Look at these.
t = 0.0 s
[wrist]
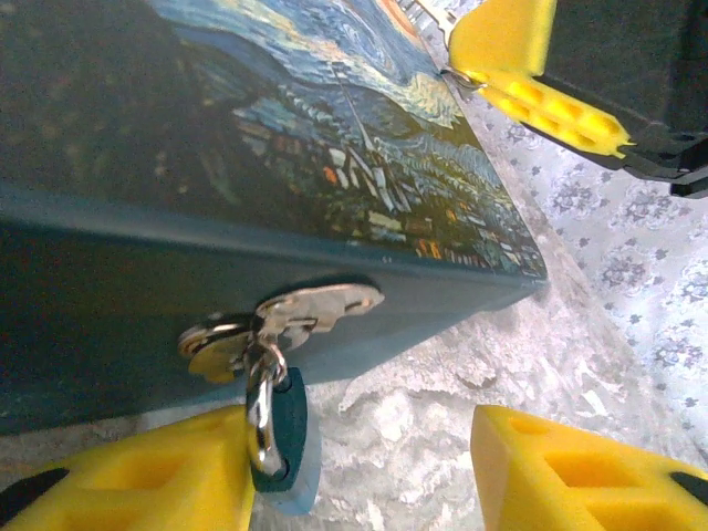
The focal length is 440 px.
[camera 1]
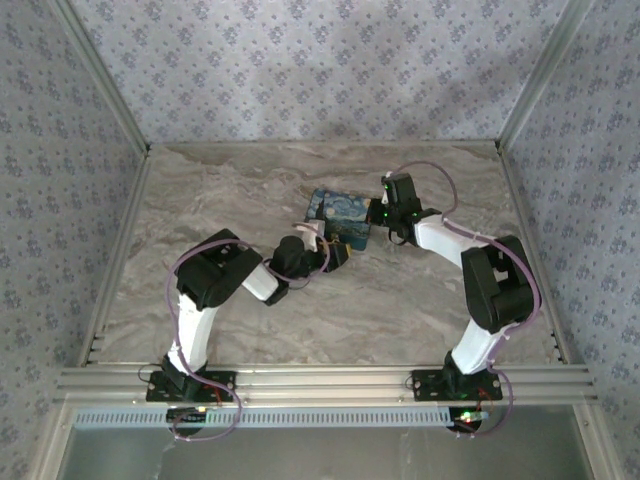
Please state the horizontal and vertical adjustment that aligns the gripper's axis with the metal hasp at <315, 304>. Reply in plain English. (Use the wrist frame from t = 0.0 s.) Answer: The gripper is lined up with the metal hasp at <315, 304> once it moves 0.9 centimetres left and 3.4 centimetres up.
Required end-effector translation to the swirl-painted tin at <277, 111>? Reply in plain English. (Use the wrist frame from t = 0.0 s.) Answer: My fingers reach the swirl-painted tin at <277, 111> once I move 1.6 centimetres left, 6.4 centimetres up and 1.0 centimetres forward.
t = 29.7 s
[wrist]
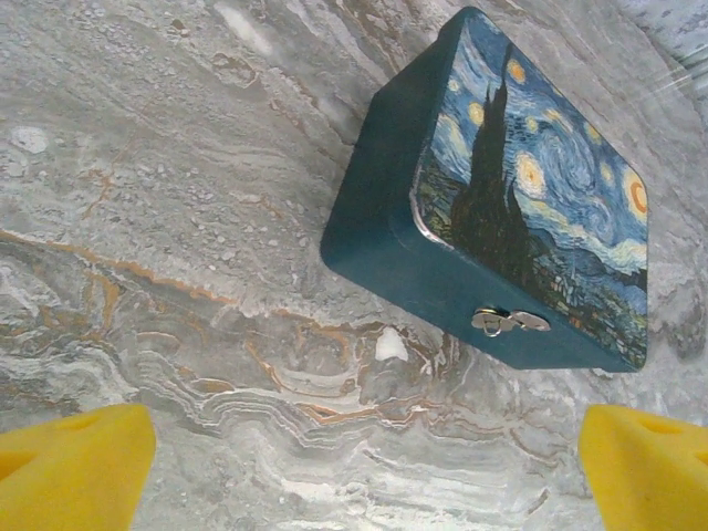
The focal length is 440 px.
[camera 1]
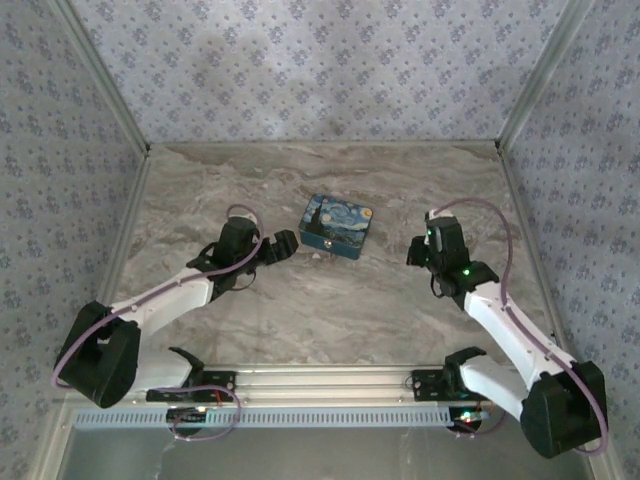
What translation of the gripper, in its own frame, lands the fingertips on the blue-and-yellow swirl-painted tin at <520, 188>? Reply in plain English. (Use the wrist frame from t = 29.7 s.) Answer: Seen from the gripper's frame, the fingertips reach the blue-and-yellow swirl-painted tin at <520, 188> by moving 7.0 centimetres right, 1.9 centimetres up and 12.4 centimetres forward.
